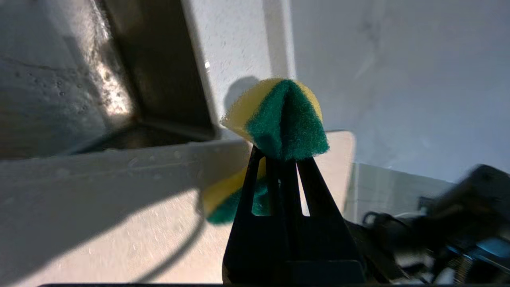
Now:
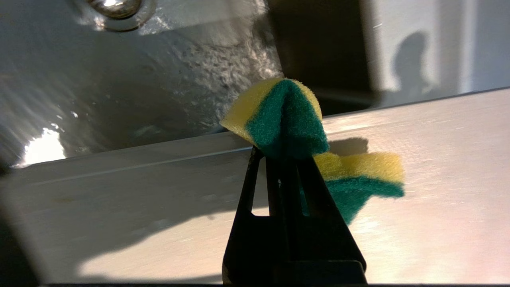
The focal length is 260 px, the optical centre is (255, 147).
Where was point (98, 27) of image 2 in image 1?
out of view
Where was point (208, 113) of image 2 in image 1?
[34, 147]
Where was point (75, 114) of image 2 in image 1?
out of view
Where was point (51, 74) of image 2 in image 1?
out of view
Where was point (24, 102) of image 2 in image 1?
out of view
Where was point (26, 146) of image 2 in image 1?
out of view
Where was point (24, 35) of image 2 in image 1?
out of view
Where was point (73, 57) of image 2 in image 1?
out of view
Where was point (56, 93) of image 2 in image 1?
out of view
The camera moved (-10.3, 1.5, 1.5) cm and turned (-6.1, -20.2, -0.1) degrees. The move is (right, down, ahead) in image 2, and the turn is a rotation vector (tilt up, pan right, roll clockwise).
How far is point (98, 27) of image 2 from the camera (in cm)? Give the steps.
Same point in image 1: out of view, so can't triangulate
Depth by eye ≈ 38.0 cm
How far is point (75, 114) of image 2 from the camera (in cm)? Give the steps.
Same point in image 1: out of view, so can't triangulate
Depth by eye ≈ 38.5 cm
